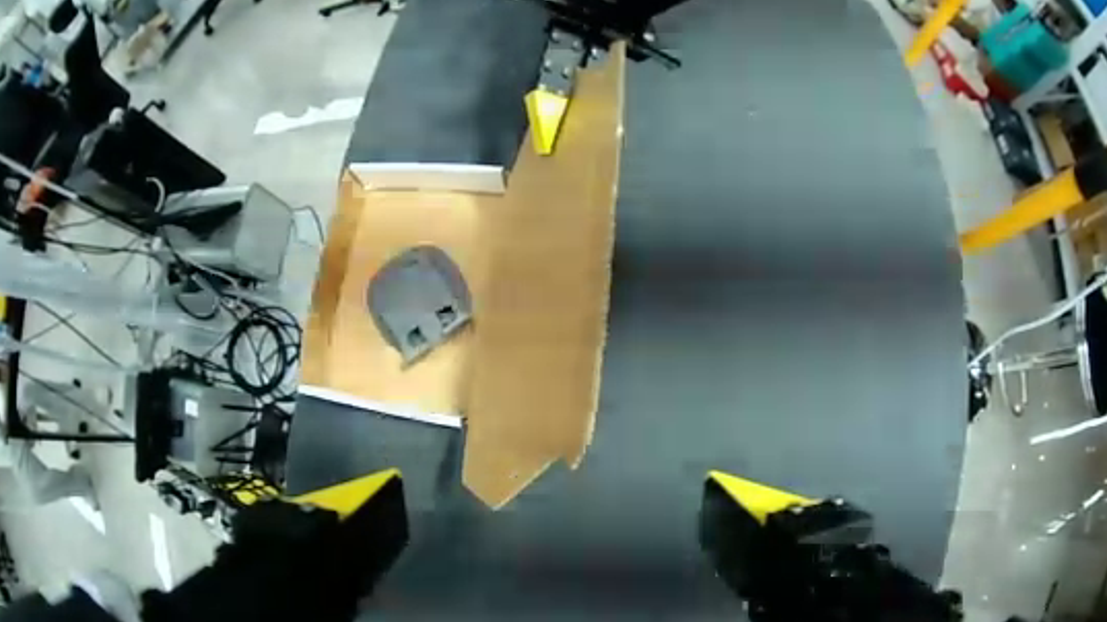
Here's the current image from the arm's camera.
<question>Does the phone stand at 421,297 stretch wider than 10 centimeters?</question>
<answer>No</answer>
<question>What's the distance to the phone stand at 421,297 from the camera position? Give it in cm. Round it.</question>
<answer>33 centimeters</answer>
